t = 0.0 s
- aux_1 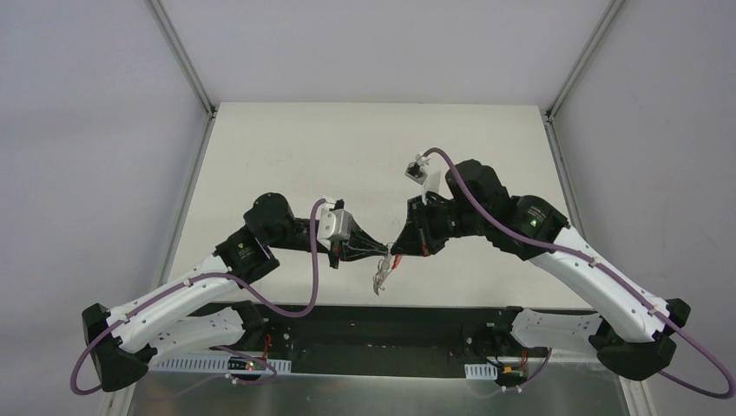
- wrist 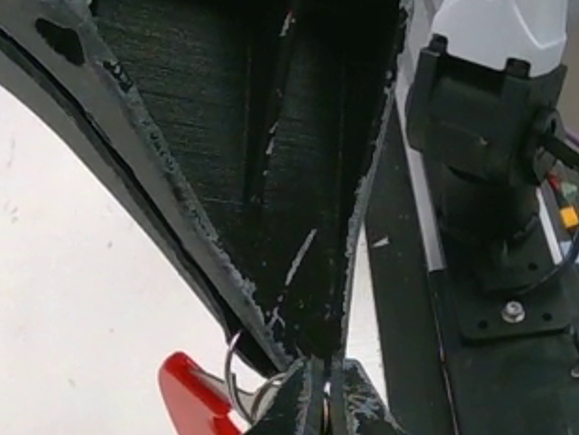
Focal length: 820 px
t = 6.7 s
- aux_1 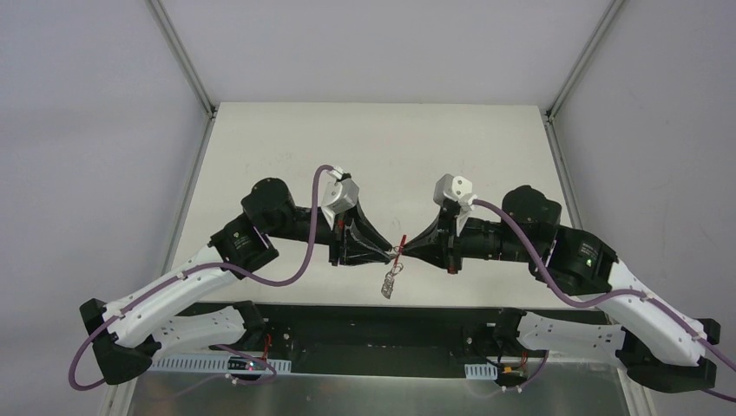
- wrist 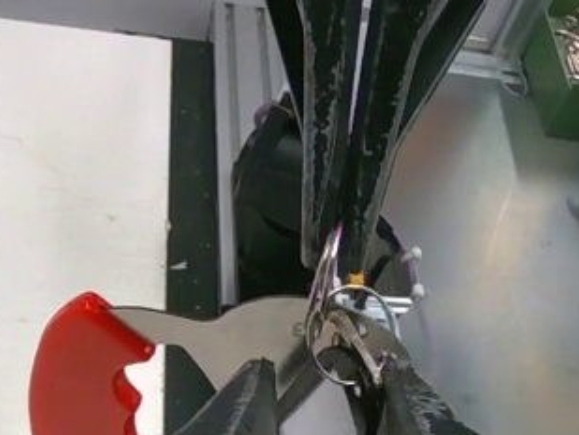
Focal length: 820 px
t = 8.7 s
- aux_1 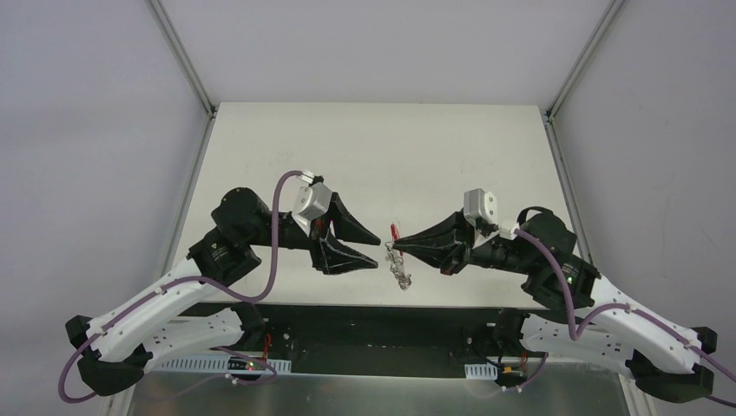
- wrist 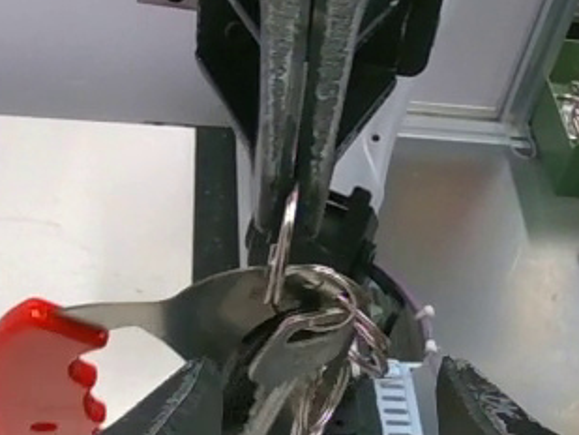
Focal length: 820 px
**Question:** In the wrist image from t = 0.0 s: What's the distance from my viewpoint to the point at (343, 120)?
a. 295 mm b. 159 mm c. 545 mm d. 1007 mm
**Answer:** b

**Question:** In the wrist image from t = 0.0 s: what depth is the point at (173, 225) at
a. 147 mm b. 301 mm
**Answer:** a

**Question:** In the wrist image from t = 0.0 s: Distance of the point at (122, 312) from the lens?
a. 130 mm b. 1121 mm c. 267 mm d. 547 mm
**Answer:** d

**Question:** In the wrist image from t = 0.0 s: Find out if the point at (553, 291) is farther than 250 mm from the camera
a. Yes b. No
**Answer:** a

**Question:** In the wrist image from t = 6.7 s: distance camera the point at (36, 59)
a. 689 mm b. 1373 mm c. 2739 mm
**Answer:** a

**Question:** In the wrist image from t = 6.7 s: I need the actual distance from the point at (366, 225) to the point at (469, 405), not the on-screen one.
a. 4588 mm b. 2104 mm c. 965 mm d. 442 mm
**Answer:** d

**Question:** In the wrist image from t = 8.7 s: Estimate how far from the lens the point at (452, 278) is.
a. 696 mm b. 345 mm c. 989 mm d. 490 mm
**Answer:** a

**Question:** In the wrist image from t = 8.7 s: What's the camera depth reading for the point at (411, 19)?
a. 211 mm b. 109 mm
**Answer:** a

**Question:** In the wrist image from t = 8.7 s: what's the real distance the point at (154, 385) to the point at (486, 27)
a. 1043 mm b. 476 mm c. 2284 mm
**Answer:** b

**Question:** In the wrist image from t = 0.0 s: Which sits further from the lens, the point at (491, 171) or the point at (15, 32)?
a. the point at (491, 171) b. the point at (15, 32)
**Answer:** a

